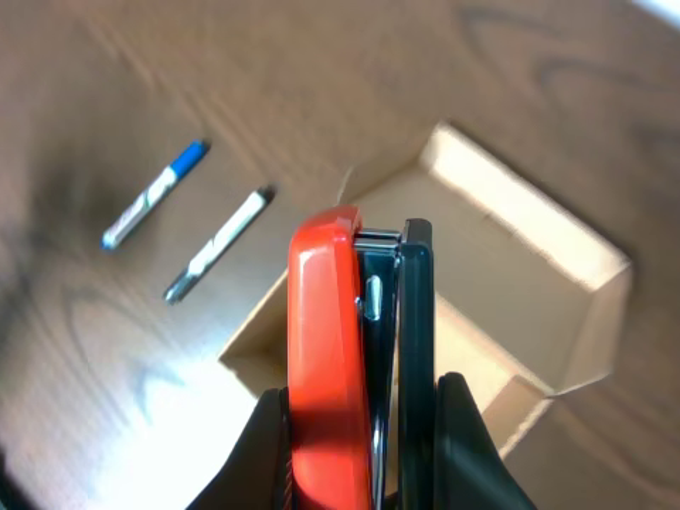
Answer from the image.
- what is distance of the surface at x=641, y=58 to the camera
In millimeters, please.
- Somewhere near 403 millimeters.
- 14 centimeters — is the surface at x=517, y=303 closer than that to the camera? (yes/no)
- no
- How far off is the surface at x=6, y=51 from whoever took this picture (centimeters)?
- Approximately 53.2 centimeters.
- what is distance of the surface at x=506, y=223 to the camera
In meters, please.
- That's 0.408 meters.
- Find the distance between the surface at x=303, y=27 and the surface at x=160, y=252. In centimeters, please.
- I get 27.1 centimeters.
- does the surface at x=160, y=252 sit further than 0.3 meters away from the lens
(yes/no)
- yes
